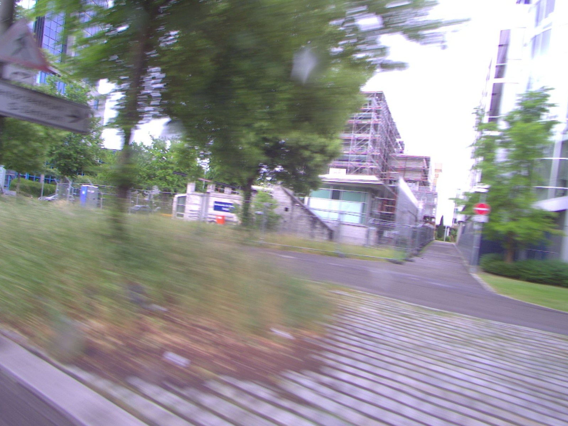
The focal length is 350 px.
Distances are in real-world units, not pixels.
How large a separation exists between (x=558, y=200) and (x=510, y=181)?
2488 mm

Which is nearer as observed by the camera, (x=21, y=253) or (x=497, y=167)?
(x=21, y=253)

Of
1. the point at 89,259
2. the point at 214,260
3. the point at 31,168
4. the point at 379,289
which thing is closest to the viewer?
the point at 89,259

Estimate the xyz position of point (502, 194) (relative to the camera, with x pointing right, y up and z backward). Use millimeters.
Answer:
(11073, 914, -18313)

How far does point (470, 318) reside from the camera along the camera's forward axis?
6725 mm

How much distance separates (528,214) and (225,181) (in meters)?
15.9

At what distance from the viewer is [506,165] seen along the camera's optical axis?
20093 millimetres

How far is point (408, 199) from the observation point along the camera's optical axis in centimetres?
3562

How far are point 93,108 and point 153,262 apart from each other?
11.5 ft

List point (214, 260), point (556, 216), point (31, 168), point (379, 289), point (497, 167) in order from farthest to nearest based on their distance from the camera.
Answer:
point (497, 167)
point (556, 216)
point (31, 168)
point (379, 289)
point (214, 260)

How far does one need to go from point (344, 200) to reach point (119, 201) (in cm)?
2568

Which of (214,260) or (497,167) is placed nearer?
(214,260)

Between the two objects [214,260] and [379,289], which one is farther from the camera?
[379,289]

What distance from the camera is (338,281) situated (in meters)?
8.92

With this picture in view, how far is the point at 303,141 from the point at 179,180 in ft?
132

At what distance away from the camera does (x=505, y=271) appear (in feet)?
60.8

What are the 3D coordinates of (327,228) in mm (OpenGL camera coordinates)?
(3284, -1144, -26781)

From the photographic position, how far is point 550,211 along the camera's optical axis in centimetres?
1926

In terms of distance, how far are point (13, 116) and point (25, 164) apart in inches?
337

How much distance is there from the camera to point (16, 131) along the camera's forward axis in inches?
435

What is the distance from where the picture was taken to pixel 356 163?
5248 centimetres

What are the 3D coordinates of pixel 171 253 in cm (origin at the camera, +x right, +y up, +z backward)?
(-171, -59, -525)

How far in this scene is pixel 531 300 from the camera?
9904 millimetres
